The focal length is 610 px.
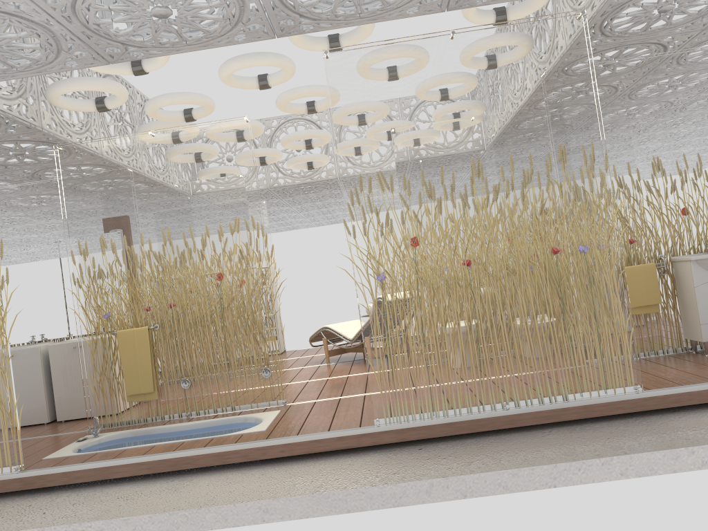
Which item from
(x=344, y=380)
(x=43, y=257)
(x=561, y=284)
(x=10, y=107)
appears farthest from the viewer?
(x=43, y=257)

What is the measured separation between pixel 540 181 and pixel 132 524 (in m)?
3.31

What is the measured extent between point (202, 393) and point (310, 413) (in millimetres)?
1086

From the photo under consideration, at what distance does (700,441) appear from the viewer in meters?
3.46

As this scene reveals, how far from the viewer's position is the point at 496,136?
4149 mm

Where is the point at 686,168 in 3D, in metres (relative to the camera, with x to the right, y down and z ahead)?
(2.88, -0.84, 5.31)

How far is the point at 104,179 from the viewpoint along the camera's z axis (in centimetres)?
555

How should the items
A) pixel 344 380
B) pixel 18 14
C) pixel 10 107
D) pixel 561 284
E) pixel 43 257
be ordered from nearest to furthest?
pixel 18 14 → pixel 561 284 → pixel 10 107 → pixel 344 380 → pixel 43 257

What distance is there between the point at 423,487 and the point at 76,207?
4.00 metres

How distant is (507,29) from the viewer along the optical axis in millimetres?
4164

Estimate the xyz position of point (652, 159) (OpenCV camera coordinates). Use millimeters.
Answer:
(2592, -922, 5327)

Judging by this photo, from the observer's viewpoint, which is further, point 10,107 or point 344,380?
point 344,380

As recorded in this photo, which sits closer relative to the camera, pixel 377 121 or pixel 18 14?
pixel 18 14

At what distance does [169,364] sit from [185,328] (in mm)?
346

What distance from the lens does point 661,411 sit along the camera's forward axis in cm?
419

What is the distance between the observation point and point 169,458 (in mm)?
4221

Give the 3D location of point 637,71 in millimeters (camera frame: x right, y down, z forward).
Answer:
(2471, -1693, 5352)

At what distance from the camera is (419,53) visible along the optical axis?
13.7 feet

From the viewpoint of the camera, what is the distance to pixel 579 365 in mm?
4087

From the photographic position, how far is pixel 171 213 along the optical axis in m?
5.51

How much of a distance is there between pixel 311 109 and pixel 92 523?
4.86 metres

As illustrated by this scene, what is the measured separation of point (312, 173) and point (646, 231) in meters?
6.31

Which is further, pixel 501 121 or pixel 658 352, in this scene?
pixel 658 352
